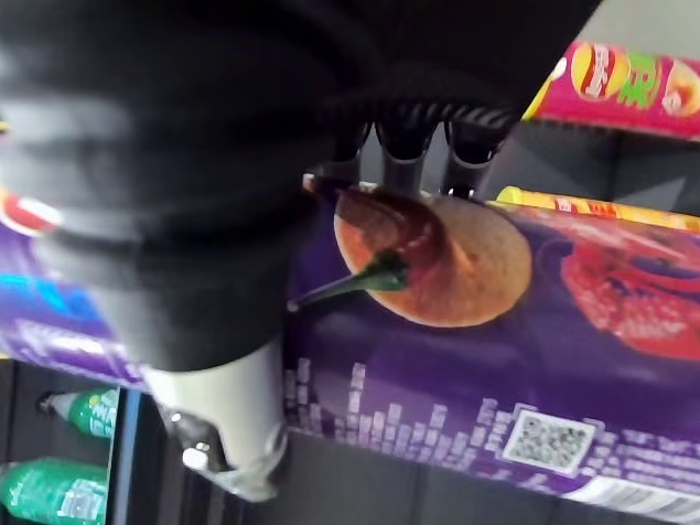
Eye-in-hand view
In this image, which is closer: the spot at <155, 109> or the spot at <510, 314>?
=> The spot at <155, 109>
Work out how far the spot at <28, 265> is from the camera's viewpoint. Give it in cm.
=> 8.9cm
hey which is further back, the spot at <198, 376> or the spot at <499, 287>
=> The spot at <499, 287>
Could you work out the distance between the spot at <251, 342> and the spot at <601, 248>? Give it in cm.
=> 9.7cm
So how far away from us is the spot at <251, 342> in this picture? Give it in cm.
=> 6.3cm
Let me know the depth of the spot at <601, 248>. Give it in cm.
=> 9.5cm
